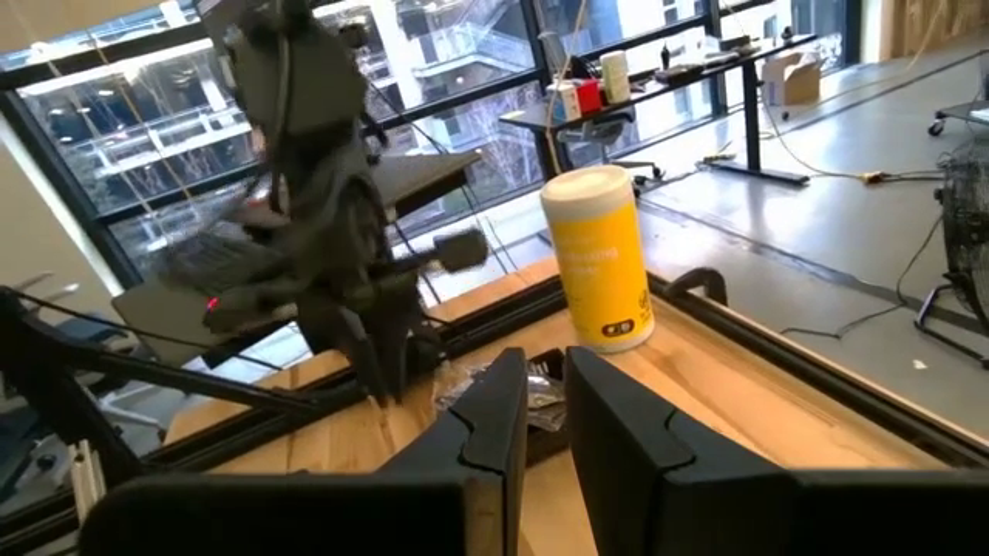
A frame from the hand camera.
Question: Compute the real length of the yellow canister. Use inches. Return JSON.
Answer: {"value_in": 9.0}

Question: Quick check: width of the yellow canister? Use inches. Return JSON.
Answer: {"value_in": 3.8}

Question: The yellow canister — depth? Use inches. Return JSON.
Answer: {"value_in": 22.6}

